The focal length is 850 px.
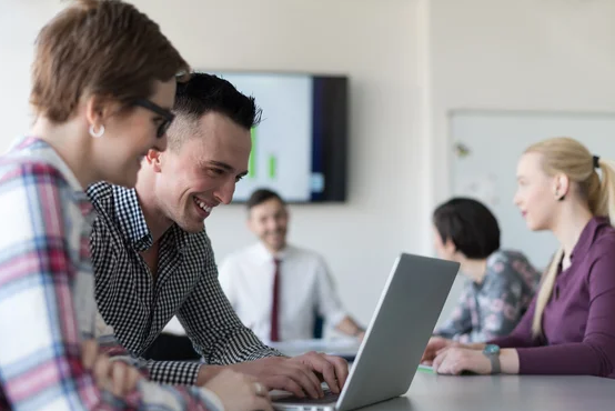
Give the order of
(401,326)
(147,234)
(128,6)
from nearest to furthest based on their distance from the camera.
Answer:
(128,6), (401,326), (147,234)

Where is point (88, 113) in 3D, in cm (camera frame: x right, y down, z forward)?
(-30, -12, 115)

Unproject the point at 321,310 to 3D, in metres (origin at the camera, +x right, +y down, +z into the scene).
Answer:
(0.08, 0.61, 4.94)

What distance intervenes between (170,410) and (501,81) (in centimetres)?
479

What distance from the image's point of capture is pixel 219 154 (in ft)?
6.19

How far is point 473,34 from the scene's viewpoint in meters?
5.50

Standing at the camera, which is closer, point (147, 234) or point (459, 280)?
point (147, 234)

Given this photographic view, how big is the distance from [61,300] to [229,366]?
2.26 feet

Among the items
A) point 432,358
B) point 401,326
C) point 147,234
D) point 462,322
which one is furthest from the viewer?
point 462,322

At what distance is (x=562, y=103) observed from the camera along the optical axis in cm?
556

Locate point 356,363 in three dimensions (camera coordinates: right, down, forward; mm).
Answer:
(76, 244, 1309)

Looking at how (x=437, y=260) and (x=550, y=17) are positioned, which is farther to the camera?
(x=550, y=17)

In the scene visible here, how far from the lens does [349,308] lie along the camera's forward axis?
542cm

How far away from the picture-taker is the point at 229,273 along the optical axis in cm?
492

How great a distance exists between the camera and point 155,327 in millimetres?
1928

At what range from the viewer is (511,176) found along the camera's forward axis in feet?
18.0

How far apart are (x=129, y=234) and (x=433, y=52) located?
399 cm

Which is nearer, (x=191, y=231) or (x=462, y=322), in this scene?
(x=191, y=231)

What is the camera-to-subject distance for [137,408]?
1024mm

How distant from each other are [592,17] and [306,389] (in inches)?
190

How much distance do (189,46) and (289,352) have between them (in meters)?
2.75

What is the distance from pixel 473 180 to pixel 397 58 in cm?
94

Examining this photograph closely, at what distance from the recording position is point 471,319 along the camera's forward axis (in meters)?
3.84
